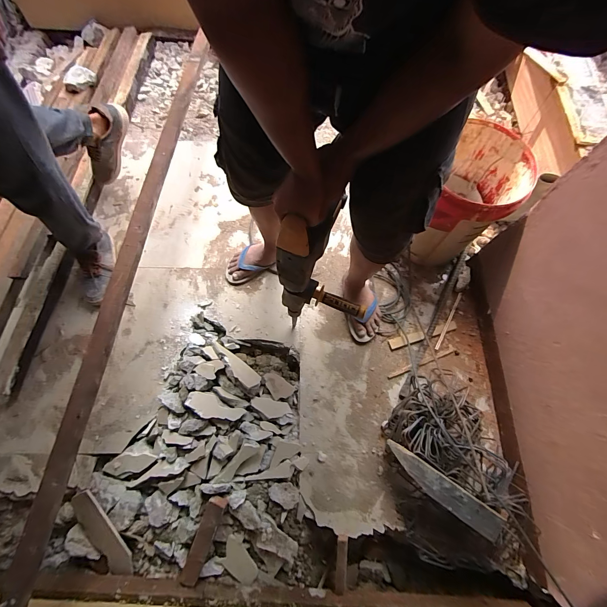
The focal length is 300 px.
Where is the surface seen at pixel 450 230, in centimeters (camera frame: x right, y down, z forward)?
(43.1, -21.3, 88.7)

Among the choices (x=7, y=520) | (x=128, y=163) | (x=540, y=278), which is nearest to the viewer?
(x=540, y=278)

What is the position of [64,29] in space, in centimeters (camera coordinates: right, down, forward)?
(-136.4, -156.0, 172.4)

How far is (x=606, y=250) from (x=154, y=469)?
1.236 m

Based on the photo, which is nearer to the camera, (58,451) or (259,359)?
(58,451)

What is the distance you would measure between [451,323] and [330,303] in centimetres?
53.8

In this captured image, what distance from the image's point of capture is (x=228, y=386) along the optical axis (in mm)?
942

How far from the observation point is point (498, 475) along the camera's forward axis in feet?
2.689

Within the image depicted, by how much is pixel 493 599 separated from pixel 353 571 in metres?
0.397

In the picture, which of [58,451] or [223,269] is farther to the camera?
[223,269]

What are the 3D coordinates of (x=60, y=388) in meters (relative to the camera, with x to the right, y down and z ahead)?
(-0.763, 0.269, 0.951)

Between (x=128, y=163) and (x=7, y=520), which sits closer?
(x=7, y=520)

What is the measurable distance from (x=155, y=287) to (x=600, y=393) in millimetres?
1260

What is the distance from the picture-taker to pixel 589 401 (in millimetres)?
644

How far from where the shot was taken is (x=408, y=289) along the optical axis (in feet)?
3.557

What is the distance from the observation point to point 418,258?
42.55 inches

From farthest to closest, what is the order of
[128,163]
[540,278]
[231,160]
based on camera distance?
[128,163] > [540,278] > [231,160]

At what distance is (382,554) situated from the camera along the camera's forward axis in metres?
0.949

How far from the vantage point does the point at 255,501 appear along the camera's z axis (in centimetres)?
84.4

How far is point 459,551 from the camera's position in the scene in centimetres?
83.5

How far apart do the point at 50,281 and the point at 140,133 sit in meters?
0.777

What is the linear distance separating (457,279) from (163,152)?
42.89 inches

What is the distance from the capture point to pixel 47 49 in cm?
164.0
